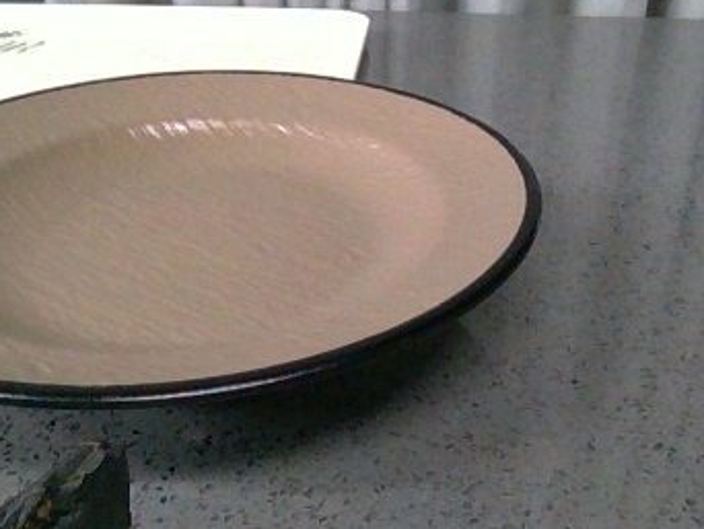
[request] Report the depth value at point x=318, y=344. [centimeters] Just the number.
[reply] 19.9
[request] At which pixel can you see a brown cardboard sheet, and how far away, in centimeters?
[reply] Can't see any brown cardboard sheet.
